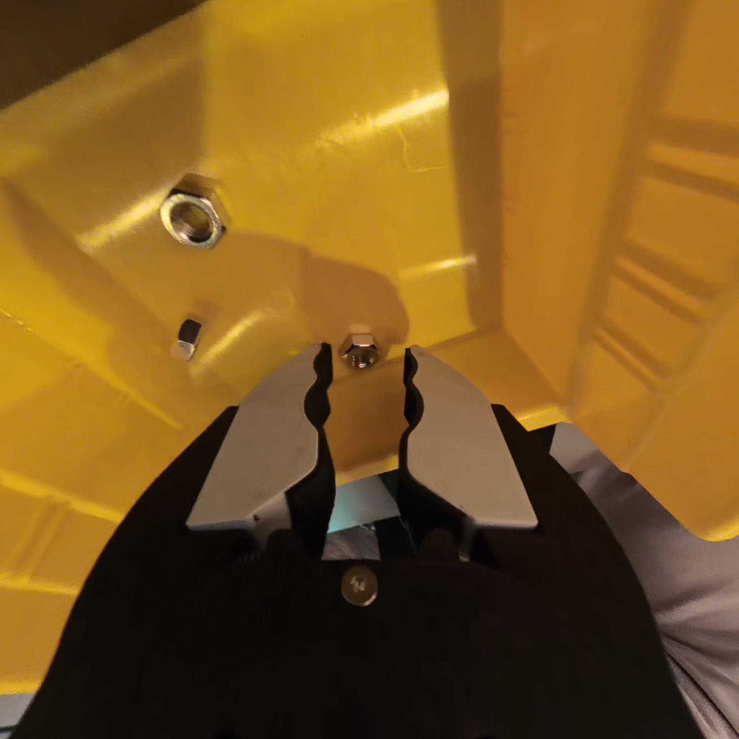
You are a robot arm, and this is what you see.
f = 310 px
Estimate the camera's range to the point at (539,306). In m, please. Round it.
Around 0.12 metres.
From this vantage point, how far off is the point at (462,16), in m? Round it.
Around 0.08 metres.
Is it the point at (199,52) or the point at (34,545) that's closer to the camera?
The point at (199,52).
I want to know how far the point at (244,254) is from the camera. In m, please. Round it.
Around 0.11 metres.
